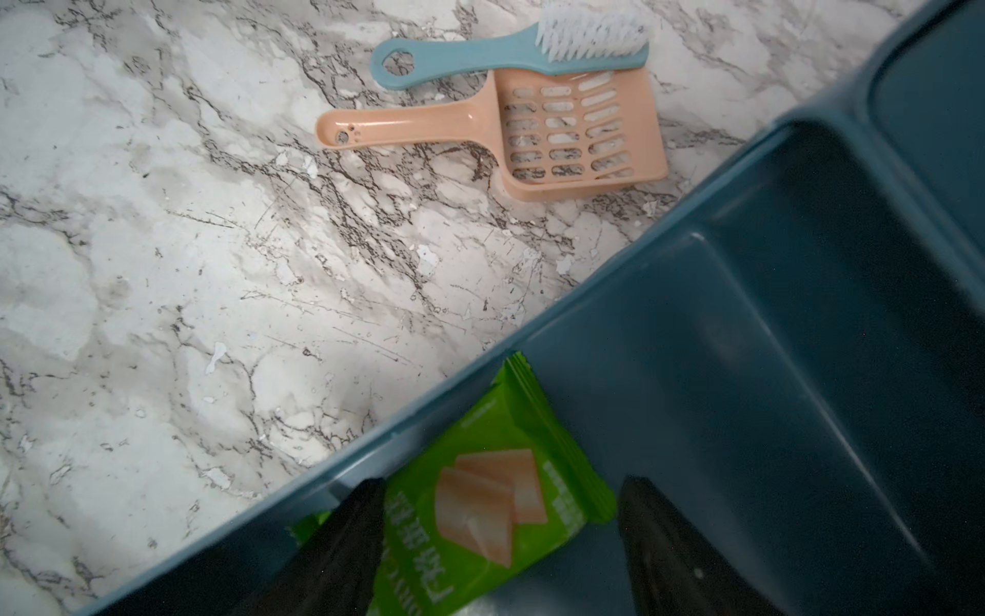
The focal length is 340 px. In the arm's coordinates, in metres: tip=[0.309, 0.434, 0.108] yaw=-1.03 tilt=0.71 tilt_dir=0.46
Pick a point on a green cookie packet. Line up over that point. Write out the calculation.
Green cookie packet: pixel (480, 512)
Where the gripper would land: (496, 499)
Gap right in the picture ≈ -0.004 m
Gap up in the picture ≈ -0.003 m
Picture right, in the arm's axes = (cos(yaw), sin(yaw)) = (cos(-1.03), sin(-1.03)) = (0.515, -0.857)
Picture up, in the arm's axes = (-sin(yaw), cos(yaw)) = (0.857, 0.515)
Move = gap right * picture right + gap up * picture up = -0.004 * (0.515, -0.857) + (-0.003) * (0.857, 0.515) = (-0.005, 0.002) m
Target = tip + move = (0.309, 0.434) + (-0.005, 0.002) = (0.304, 0.436) m
Distance to move = sqrt((-0.005)^2 + 0.002^2) = 0.005 m
Lined up before the move (within 0.02 m)? 0.005 < 0.02, so yes
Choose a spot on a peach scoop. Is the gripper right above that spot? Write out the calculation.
Peach scoop: pixel (560, 133)
Where the gripper would land: (496, 499)
Gap right in the picture ≈ 0.046 m
Gap up in the picture ≈ 0.181 m
Picture right, in the arm's axes = (cos(yaw), sin(yaw)) = (cos(-1.03), sin(-1.03)) = (0.515, -0.857)
Picture up, in the arm's axes = (-sin(yaw), cos(yaw)) = (0.857, 0.515)
Move = gap right * picture right + gap up * picture up = 0.046 * (0.515, -0.857) + 0.181 * (0.857, 0.515) = (0.179, 0.054) m
Target = tip + move = (0.309, 0.434) + (0.179, 0.054) = (0.488, 0.488) m
Distance to move = sqrt(0.179^2 + 0.054^2) = 0.187 m
Lined up (within 0.02 m)? 0.187 >= 0.02, so no
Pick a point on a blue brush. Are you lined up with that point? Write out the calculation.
Blue brush: pixel (512, 51)
Where the gripper would land: (496, 499)
Gap right in the picture ≈ 0.011 m
Gap up in the picture ≈ 0.208 m
Picture right, in the arm's axes = (cos(yaw), sin(yaw)) = (cos(-1.03), sin(-1.03)) = (0.515, -0.857)
Picture up, in the arm's axes = (-sin(yaw), cos(yaw)) = (0.857, 0.515)
Move = gap right * picture right + gap up * picture up = 0.011 * (0.515, -0.857) + 0.208 * (0.857, 0.515) = (0.184, 0.098) m
Target = tip + move = (0.309, 0.434) + (0.184, 0.098) = (0.493, 0.532) m
Distance to move = sqrt(0.184^2 + 0.098^2) = 0.208 m
Lined up (within 0.02 m)? 0.208 >= 0.02, so no
